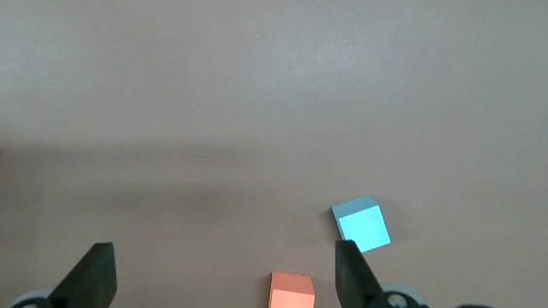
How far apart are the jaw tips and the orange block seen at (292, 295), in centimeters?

Approx. 44.5 cm.

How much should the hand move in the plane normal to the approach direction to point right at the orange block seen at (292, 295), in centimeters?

Right by 7.5 cm; down by 25.7 cm.

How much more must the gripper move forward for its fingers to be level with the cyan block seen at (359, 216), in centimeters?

Approx. 35.7 cm.

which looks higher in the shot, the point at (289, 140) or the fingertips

The point at (289, 140).

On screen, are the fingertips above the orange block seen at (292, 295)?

Yes.

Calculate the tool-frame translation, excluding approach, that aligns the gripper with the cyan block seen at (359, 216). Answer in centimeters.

Right by 17.0 cm; down by 13.6 cm.

